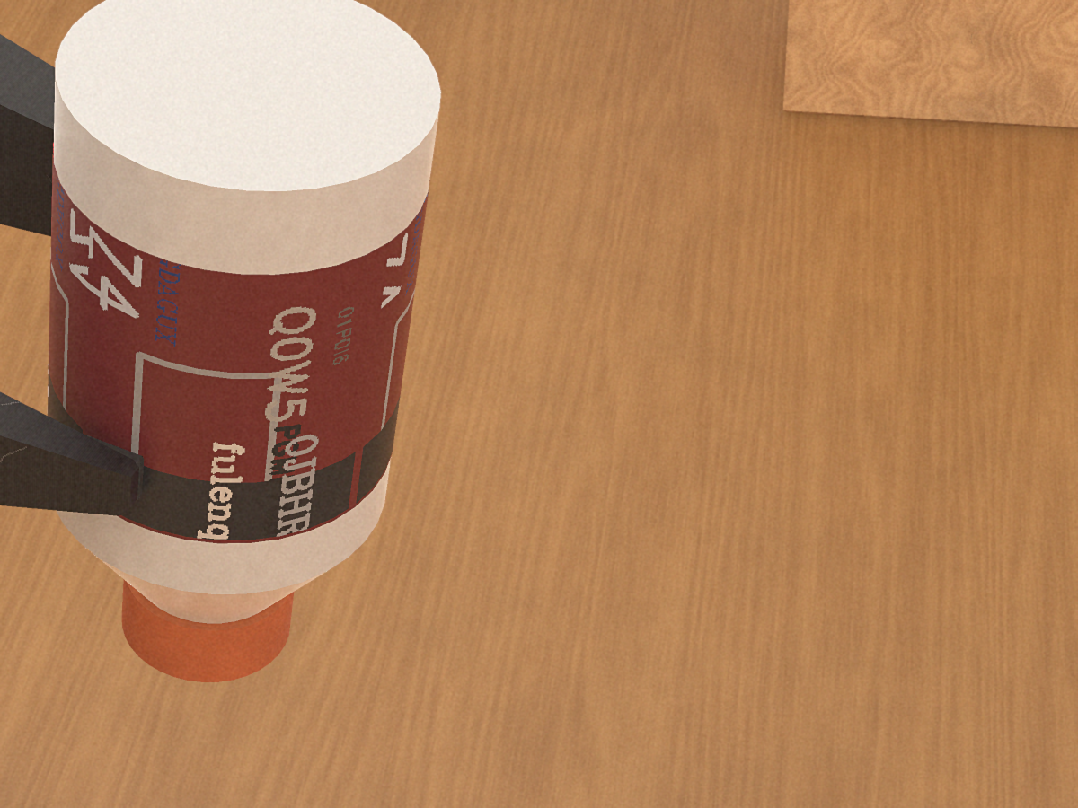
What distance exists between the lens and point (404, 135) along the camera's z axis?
14.82 inches

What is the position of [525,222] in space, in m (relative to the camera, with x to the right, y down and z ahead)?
(-0.009, -0.131, 1.833)

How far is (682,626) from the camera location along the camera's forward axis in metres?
1.503

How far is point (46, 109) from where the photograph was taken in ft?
1.468

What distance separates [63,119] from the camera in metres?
0.373

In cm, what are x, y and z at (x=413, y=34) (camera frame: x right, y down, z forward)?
(-10.0, -29.5, 204.2)

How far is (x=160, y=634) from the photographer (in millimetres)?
441

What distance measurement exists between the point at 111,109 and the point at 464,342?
4.434 feet

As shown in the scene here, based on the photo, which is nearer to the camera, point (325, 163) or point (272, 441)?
point (325, 163)

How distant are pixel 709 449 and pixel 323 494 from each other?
123.2cm

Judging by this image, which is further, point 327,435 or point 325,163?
point 327,435

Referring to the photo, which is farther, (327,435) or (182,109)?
(327,435)

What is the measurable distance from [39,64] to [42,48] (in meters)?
1.620

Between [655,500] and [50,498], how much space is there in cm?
120.5

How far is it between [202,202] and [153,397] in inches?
1.53

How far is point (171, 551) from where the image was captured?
0.407 m

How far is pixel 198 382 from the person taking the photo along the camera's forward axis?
1.259 feet

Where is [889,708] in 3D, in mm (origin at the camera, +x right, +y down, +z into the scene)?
(199, 173, 1448)

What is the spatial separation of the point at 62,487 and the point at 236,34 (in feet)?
0.245

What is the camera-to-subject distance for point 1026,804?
54.73 inches

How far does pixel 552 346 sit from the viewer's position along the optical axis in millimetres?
1718
